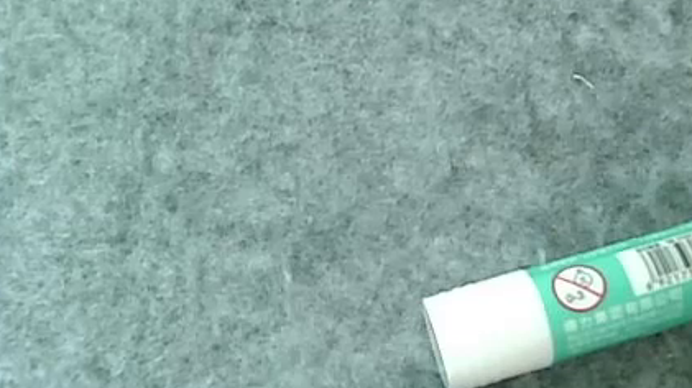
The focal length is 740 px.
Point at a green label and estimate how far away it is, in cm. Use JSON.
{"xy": [636, 288], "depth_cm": 13.9}
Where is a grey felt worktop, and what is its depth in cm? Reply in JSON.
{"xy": [147, 158], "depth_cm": 16.7}
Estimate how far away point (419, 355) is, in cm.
15.6
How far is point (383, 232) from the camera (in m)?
0.163
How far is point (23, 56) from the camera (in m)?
0.174
